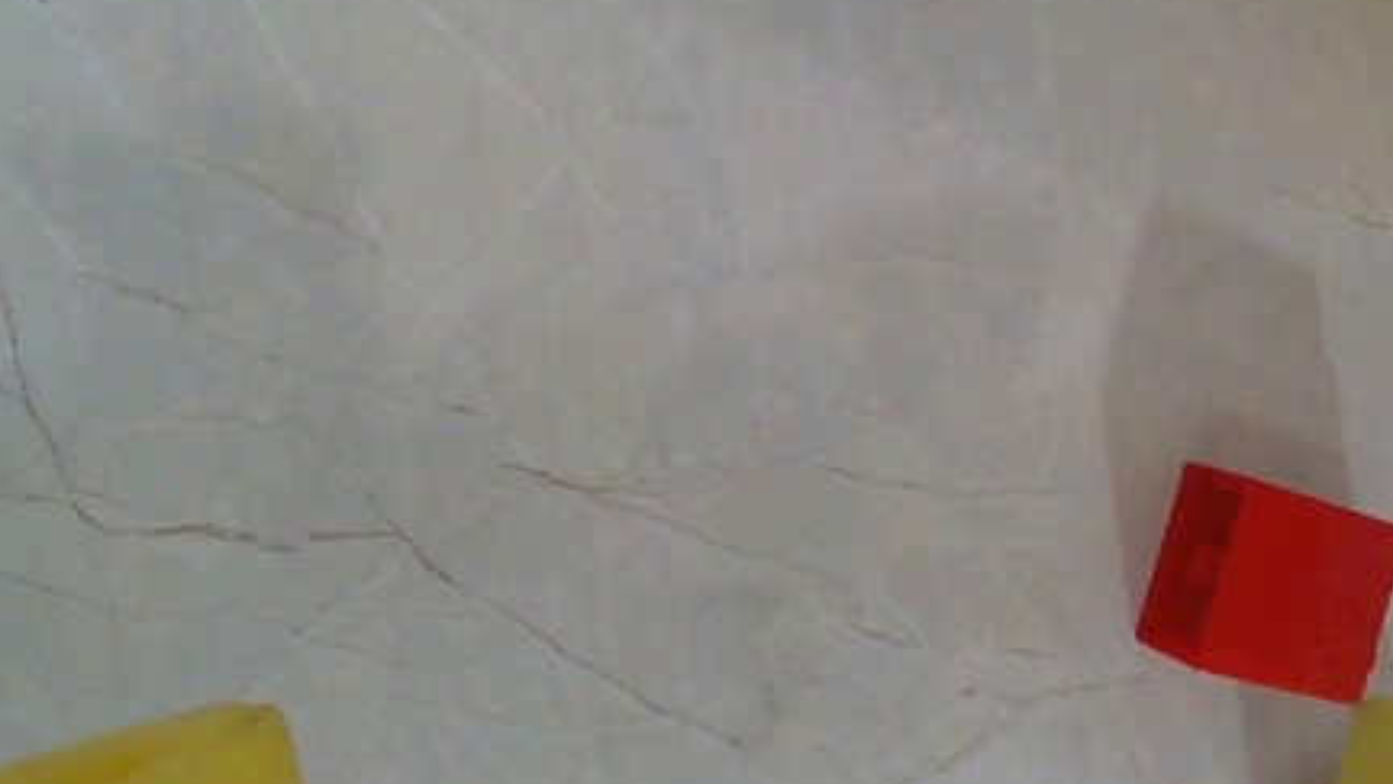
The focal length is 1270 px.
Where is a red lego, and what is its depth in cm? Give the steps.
Position in the image: (1272, 579)
Edge pixels: (1161, 554), (1381, 620)
Span in the image = √((1381 − 1161)² + (620 − 554)²) = 230 px
Real span ≈ 4.0 cm
Distance = focal length × real span ÷ span in the image = 1270 × 4.0 ÷ 230 = 22.1 cm
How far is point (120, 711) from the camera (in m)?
0.149
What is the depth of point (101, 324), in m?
0.145
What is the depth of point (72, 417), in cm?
14.5
